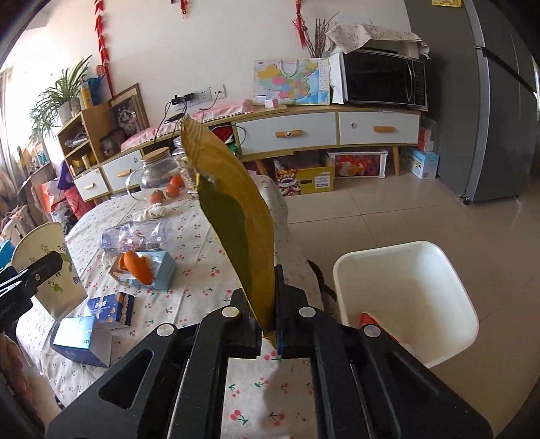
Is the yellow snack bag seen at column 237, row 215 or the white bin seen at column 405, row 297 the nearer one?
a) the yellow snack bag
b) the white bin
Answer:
a
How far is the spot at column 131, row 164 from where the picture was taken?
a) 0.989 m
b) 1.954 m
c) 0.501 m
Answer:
a
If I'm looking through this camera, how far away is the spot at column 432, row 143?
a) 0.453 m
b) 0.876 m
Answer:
b
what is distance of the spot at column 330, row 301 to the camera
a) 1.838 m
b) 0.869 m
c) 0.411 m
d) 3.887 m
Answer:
c
